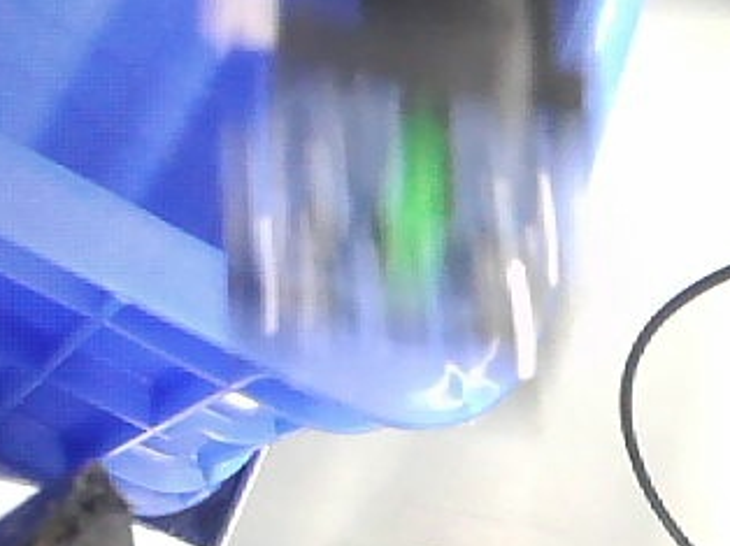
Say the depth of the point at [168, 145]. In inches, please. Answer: 14.4 in.
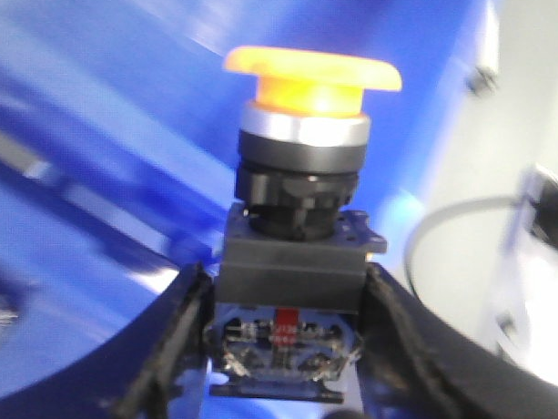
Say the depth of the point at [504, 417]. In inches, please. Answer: 2.2 in.
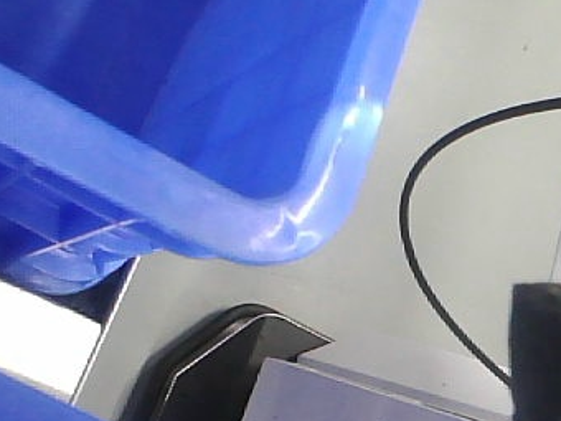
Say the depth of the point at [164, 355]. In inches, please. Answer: 45.0 in.
